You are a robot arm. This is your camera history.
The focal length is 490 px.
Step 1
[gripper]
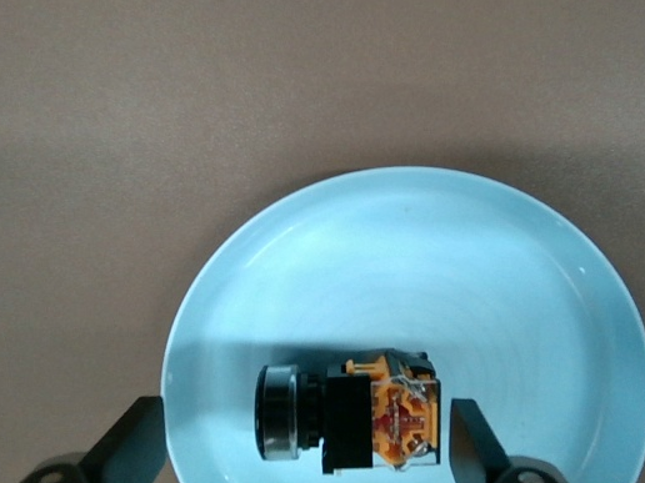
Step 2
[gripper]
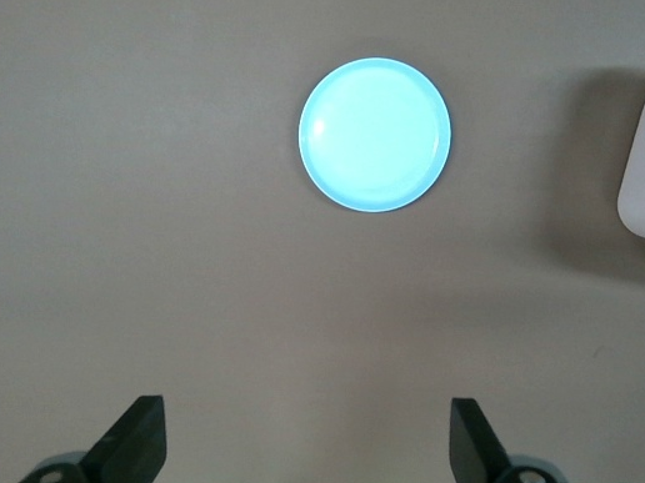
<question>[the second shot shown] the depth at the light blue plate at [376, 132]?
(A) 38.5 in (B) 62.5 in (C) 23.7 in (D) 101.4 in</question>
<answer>C</answer>
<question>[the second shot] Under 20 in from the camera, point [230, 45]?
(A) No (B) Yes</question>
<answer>A</answer>
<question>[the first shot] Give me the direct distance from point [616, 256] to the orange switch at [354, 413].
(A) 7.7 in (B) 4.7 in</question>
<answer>B</answer>
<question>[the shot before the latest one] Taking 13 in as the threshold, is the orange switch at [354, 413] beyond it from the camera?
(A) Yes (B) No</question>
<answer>B</answer>
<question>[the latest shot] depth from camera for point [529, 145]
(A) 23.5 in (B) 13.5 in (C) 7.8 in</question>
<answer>A</answer>
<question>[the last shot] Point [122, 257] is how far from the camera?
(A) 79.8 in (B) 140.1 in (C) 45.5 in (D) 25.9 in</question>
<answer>D</answer>
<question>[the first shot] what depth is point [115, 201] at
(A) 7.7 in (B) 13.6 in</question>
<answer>A</answer>
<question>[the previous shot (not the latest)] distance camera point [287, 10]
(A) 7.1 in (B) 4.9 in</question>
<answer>A</answer>
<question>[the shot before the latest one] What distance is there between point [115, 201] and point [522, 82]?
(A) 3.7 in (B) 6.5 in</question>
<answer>B</answer>
